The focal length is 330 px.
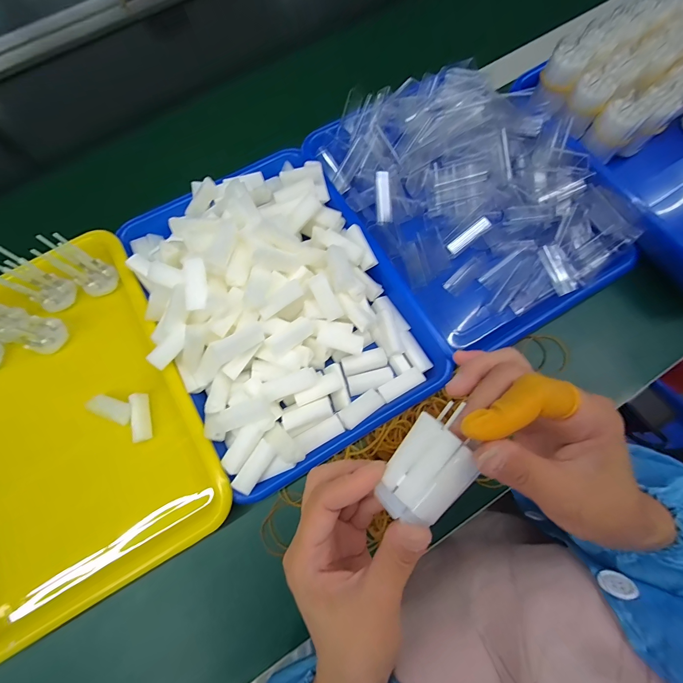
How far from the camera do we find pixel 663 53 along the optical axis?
1.156 ft

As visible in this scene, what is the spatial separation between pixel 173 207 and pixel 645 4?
0.593 metres

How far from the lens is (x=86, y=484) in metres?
0.403

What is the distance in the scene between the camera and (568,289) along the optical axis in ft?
1.116

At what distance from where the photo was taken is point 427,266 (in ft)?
1.181

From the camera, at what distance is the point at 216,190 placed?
0.360m

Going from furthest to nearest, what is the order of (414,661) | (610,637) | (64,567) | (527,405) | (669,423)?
1. (669,423)
2. (64,567)
3. (414,661)
4. (610,637)
5. (527,405)

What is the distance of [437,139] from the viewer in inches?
14.49

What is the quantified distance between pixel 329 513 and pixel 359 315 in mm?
180

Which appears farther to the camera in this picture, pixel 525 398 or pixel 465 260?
pixel 465 260

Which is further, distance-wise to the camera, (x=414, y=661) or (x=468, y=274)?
(x=468, y=274)

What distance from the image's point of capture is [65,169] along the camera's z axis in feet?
3.957

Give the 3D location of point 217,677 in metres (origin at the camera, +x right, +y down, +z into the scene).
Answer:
(-0.343, 0.928, 0.914)

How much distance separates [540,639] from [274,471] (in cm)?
21.4

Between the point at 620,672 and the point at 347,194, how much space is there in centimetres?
44.1

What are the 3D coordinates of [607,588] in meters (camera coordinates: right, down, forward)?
(0.171, 0.159, 0.212)

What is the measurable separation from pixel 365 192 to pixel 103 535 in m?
0.511

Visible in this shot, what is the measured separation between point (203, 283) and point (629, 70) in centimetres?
48.4

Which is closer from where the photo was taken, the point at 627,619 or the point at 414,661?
the point at 627,619

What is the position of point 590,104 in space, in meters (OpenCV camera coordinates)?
(0.263, -0.251, 0.349)

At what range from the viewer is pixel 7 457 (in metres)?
0.353

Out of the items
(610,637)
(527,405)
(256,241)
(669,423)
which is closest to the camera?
(527,405)

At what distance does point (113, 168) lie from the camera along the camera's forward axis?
133.0cm
